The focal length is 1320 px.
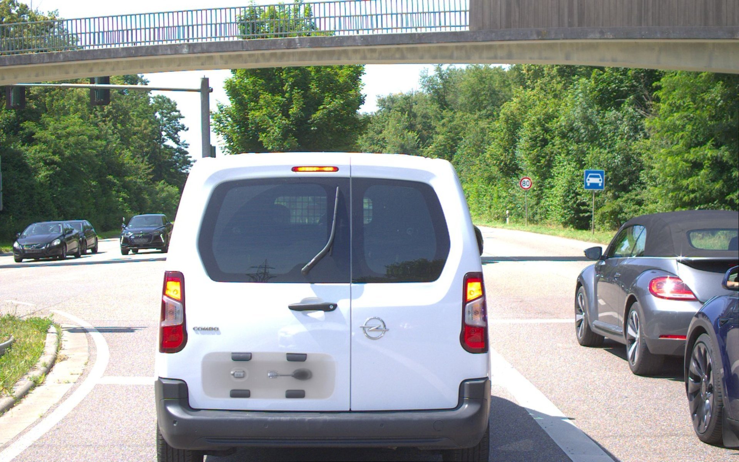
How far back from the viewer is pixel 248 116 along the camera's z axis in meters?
48.6

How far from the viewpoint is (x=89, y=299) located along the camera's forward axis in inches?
877

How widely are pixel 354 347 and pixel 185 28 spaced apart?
108 feet

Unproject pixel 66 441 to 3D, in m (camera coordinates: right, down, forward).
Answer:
(-1.96, 1.39, 8.58)

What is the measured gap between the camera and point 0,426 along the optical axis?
915cm

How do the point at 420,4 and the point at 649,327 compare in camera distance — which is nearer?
the point at 649,327

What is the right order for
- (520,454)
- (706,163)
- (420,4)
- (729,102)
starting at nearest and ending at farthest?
1. (520,454)
2. (420,4)
3. (729,102)
4. (706,163)

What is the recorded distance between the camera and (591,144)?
202ft

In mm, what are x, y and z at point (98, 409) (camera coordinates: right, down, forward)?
(-2041, 1379, 10022)

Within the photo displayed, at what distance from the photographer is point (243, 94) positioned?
48762 mm

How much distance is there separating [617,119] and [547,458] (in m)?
51.2

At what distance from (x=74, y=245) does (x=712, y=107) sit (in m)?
23.1

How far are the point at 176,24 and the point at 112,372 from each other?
90.8 ft

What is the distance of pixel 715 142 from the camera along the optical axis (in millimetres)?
47164

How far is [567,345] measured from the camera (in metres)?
14.8

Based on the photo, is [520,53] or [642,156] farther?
[642,156]

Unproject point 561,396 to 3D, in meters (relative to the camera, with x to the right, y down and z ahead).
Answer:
(1.58, 1.37, 10.69)

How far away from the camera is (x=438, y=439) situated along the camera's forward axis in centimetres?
657

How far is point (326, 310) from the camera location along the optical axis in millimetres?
6590

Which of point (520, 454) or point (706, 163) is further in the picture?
point (706, 163)

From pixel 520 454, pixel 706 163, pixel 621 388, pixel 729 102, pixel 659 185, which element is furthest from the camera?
pixel 659 185

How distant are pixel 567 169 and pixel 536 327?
52231 millimetres

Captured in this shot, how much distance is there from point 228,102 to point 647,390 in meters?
38.2
